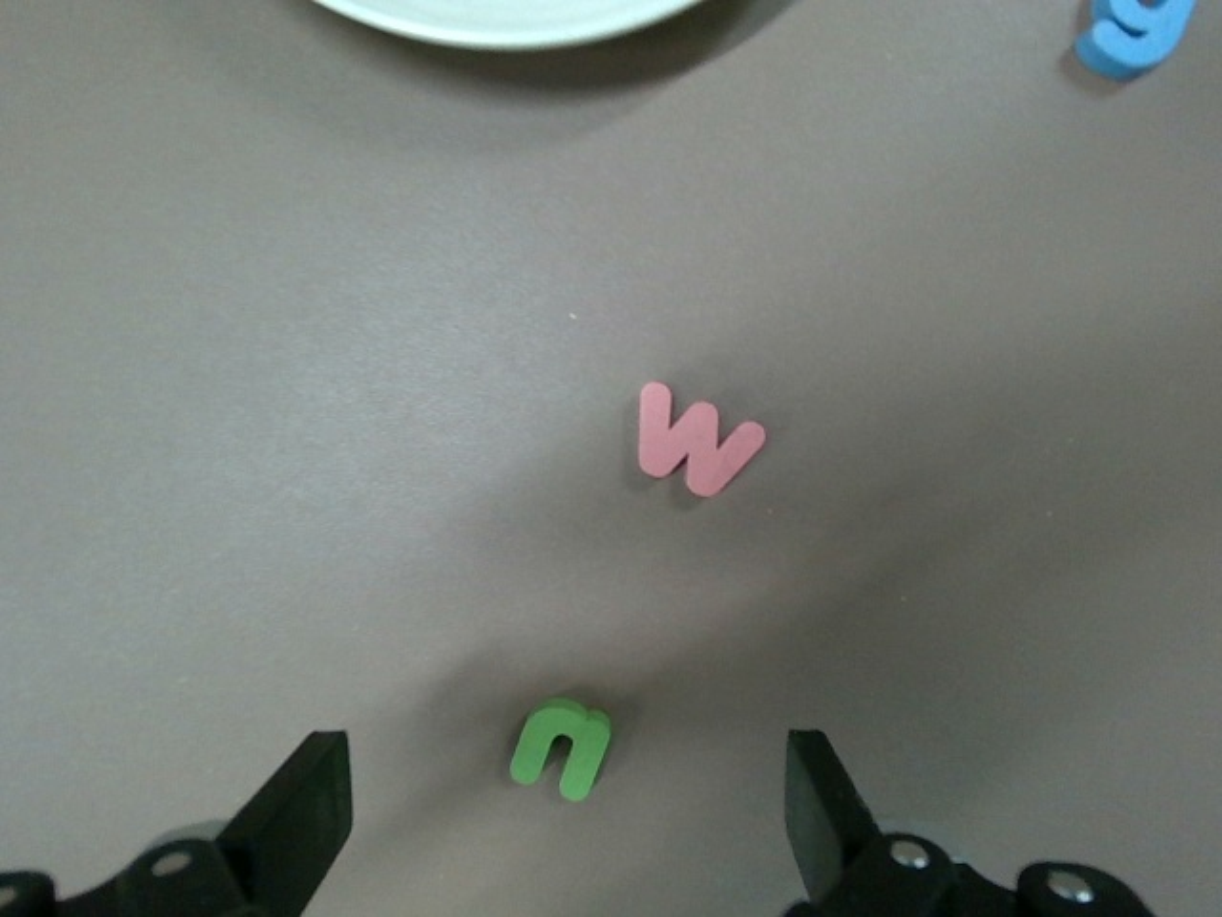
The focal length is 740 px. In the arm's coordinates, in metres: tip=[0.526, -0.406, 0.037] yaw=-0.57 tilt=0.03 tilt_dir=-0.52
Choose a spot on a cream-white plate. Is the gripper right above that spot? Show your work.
Cream-white plate: pixel (569, 29)
Going straight down, the gripper lands at: (576, 673)
Gap right in the image ≈ 0.004 m
Gap up in the image ≈ 0.165 m
Image right, in the arm's axes = (cos(yaw), sin(yaw)) = (cos(-0.57), sin(-0.57)) = (0.842, -0.540)
Image up, in the arm's axes = (-sin(yaw), cos(yaw)) = (0.540, 0.842)
Move = gap right · image right + gap up · image up = 0.004 · (0.842, -0.540) + 0.165 · (0.540, 0.842) = (0.092, 0.137) m
Target = tip + move = (0.526, -0.406) + (0.092, 0.137) = (0.618, -0.269) m
Distance to move = √(0.092² + 0.137²) = 0.165 m
Lined up (within 0.02 m)? 0.165 ≥ 0.02, so no
